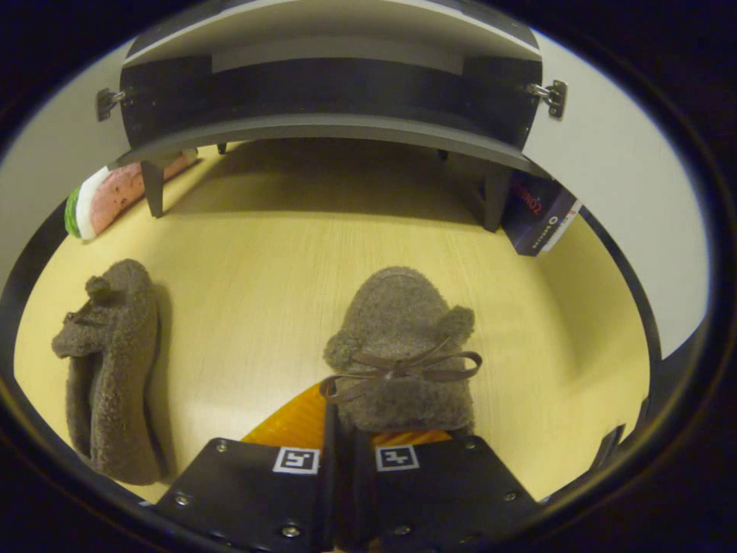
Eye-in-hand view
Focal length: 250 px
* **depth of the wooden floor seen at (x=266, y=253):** 23.3 cm
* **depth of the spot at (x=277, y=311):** 19.6 cm
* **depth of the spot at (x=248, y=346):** 17.3 cm
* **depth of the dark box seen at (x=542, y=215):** 23.7 cm
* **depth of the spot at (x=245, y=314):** 19.0 cm
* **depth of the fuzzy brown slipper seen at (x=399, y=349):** 12.5 cm
